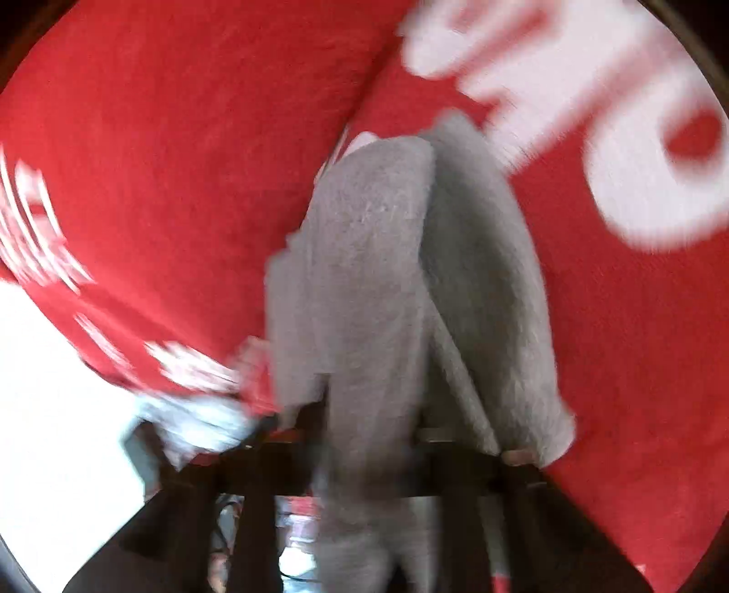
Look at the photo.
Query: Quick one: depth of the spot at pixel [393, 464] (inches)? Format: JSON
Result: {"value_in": 3.7}
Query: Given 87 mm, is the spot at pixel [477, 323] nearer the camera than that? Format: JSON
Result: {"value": false}
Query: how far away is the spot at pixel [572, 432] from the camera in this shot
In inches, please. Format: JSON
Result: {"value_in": 3.2}
